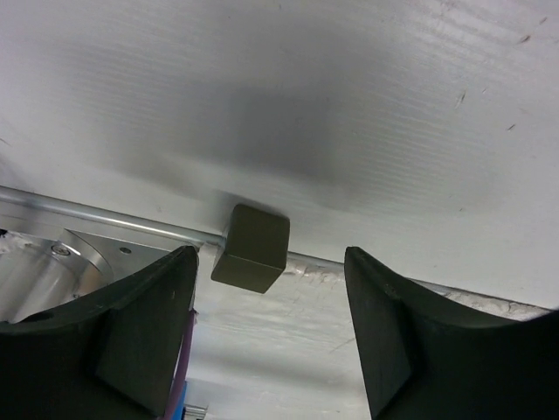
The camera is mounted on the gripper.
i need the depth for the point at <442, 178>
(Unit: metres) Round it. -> 0.14
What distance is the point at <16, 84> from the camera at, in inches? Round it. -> 5
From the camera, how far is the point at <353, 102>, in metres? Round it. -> 0.12
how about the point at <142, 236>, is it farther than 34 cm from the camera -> nope
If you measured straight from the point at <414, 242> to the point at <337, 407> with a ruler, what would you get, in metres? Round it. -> 0.45
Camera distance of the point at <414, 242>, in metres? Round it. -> 0.18
